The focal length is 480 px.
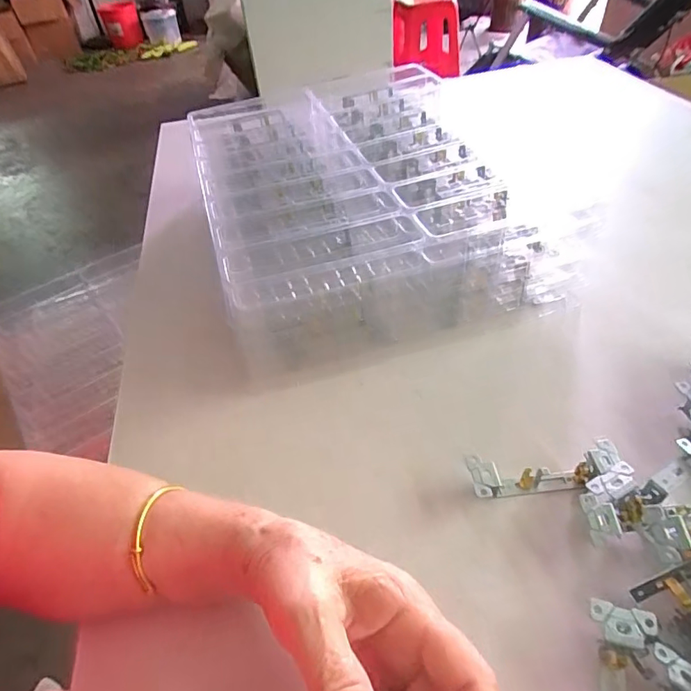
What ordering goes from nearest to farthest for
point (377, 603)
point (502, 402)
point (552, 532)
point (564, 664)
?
point (377, 603), point (564, 664), point (552, 532), point (502, 402)

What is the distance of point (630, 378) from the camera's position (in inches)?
16.86

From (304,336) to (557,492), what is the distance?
23.6cm

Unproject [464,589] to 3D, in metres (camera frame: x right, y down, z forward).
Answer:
(0.077, 0.158, 0.312)

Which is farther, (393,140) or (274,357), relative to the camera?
(393,140)

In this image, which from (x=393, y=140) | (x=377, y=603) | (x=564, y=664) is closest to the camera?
(x=377, y=603)

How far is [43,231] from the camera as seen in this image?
244.3 cm

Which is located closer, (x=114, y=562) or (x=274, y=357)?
(x=114, y=562)

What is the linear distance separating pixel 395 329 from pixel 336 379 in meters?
0.073

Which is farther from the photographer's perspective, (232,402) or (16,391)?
(16,391)

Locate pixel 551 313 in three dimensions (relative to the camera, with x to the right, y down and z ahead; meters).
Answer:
(0.207, -0.032, 0.485)

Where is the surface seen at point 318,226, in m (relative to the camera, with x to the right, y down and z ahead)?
(-0.025, -0.109, 0.445)

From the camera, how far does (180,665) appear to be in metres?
0.279

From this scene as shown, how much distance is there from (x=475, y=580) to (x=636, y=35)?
2.628m

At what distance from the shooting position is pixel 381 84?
70.7cm

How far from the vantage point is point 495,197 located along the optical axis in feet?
1.500

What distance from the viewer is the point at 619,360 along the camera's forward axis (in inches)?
17.33

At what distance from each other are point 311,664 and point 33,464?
24.2 centimetres

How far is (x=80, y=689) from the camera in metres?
0.276

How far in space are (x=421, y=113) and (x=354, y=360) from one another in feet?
1.186

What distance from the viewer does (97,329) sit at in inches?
31.82

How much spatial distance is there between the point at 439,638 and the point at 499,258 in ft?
1.064

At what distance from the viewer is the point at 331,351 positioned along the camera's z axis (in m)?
0.450
